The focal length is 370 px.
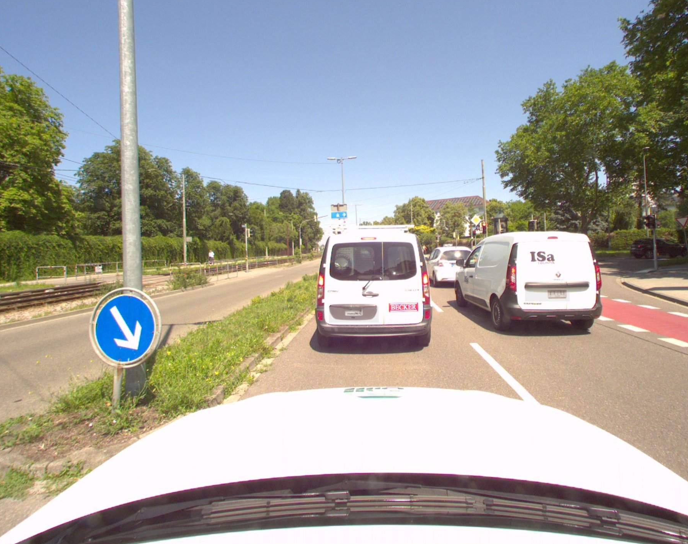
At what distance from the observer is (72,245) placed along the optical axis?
28371mm

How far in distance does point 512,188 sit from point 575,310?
1564 inches

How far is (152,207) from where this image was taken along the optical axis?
4486cm

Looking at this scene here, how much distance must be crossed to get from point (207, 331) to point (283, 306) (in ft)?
7.02

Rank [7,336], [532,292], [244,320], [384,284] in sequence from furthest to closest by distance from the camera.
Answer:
[7,336], [244,320], [532,292], [384,284]

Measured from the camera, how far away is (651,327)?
6.45m

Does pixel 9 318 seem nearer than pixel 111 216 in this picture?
Yes

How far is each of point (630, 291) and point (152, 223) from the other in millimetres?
44409

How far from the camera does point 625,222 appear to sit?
66405mm

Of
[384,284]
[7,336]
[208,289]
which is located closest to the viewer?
[384,284]

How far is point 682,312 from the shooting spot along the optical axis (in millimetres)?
7711

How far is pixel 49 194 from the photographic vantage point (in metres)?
26.2

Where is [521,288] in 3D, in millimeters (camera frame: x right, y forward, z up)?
(2977, 6075, -272)

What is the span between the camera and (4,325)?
29.2 ft

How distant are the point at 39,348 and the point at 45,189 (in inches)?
1001

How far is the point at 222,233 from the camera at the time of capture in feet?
189

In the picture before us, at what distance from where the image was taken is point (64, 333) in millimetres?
8125

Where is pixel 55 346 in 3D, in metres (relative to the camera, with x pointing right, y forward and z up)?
(-4.97, 6.91, -1.25)

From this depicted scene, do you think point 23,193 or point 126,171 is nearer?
point 23,193

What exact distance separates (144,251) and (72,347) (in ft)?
111

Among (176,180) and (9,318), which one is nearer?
(9,318)

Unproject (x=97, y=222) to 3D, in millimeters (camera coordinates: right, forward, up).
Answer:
(-29054, 45908, 5986)

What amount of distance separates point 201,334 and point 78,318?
621 centimetres
